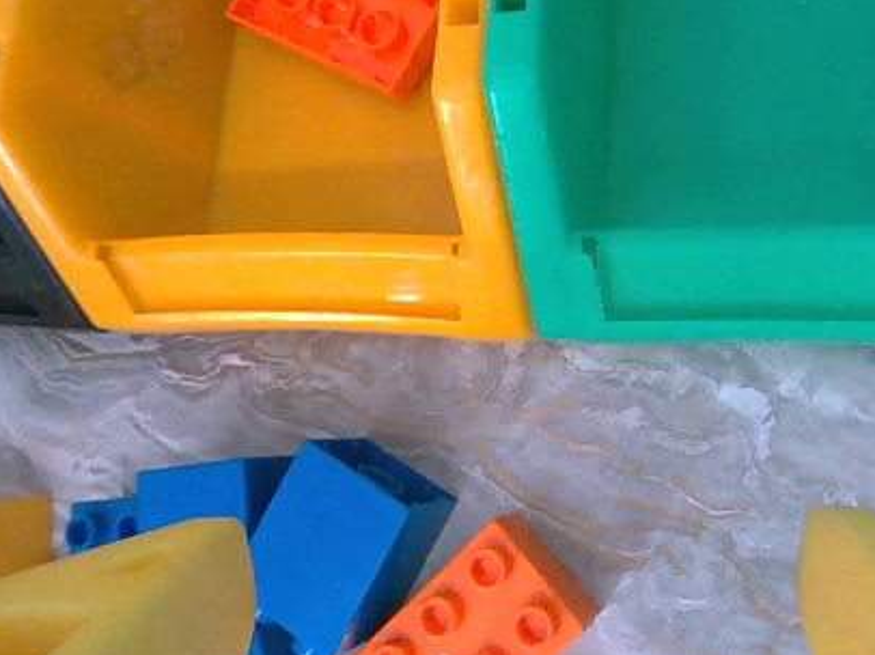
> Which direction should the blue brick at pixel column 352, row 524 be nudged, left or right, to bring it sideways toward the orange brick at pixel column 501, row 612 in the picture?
Right
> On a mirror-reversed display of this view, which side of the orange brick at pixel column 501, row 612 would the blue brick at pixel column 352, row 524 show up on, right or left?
Right
